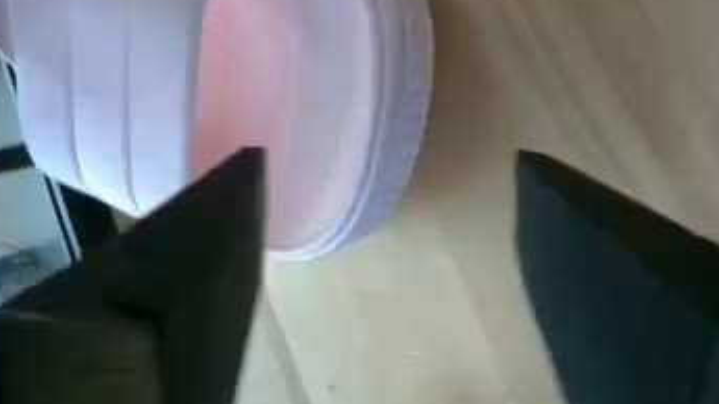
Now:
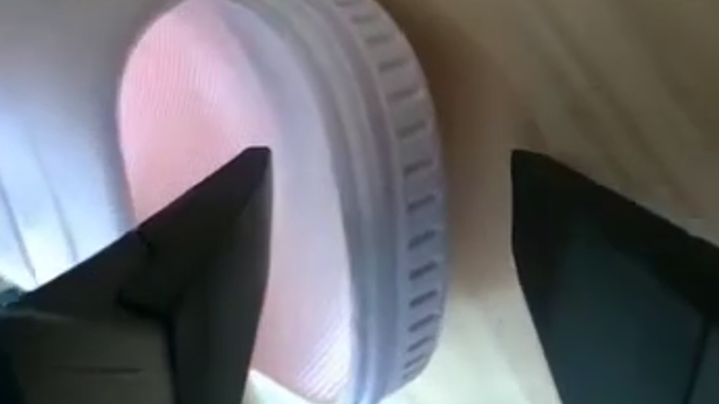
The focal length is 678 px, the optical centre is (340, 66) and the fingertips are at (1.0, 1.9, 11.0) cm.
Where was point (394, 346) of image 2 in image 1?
[378, 195]
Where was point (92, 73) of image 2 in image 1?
out of view
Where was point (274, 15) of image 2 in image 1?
out of view
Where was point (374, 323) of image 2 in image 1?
[372, 176]
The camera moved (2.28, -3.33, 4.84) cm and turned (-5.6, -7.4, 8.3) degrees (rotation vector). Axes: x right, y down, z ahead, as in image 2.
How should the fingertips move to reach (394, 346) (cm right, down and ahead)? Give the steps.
In image 1: (378, 195)
Lens distortion: small
Without the rotation = (378, 195) rotated by (5.6, 7.4, -8.3) degrees = (479, 116)
Shift in y = 116 - 346 = -230 px
Pixels from centre = 116 - 66 = 50 px
Depth = (focal length * move down - pixels from centre * move ahead) / shift = (678 * (-3.33) - 50 * 4.84) / (-230) = (-2257.74 - 242) / (-230) = -2499.74 / (-230) = 10.9 cm
Right of the camera = (x - centre x) * depth / focal length = (394 - 340) * 10.9 / 678 = 0.9 cm
Down from the camera = (y - centre y) * depth / focal length = (346 - 66) * 10.9 / 678 = 4.5 cm
Offset = (right, down, depth) - fingertips = (0.9, 4.5, 10.9) - (1.0, 1.9, 11.0) = (-0.1, 2.6, -0.1) cm
If I closed now, would that point be between the fingertips? no
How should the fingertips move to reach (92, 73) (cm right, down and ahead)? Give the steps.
In image 1: out of view, so can't triangulate
Depth ≈ 11.5 cm
Right of the camera = (x - centre x) * depth / focal length = (92 - 340) * 11.5 / 678 = -4.2 cm
Down from the camera = (y - centre y) * depth / focal length = (73 - 66) * 11.5 / 678 = 0.1 cm
Offset = (right, down, depth) - fingertips = (-4.2, 0.1, 11.5) - (1.0, 1.9, 11.0) = (-5.2, -1.8, 0.5) cm
If I closed now, would that point be between the fingertips? no
